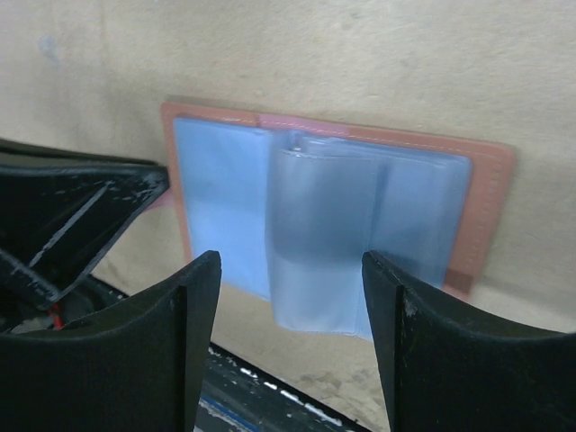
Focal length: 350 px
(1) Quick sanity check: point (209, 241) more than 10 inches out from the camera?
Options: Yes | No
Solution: No
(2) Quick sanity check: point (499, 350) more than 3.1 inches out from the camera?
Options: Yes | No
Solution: No
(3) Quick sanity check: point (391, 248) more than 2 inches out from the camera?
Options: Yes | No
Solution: Yes
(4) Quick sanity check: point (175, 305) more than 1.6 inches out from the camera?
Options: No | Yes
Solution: Yes
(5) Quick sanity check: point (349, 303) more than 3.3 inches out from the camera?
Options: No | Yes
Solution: Yes
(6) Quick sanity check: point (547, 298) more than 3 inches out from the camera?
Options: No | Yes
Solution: Yes
